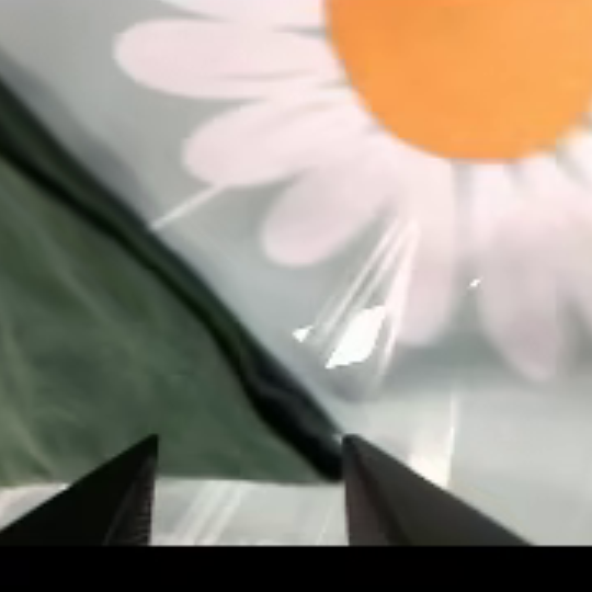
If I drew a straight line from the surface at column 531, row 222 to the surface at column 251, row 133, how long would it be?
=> About 5.2 centimetres
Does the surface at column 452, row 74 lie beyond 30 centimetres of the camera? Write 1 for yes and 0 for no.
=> 0
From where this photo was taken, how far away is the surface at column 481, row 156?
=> About 12.2 centimetres
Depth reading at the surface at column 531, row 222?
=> About 12.7 centimetres
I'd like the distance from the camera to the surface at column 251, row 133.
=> About 14.1 centimetres
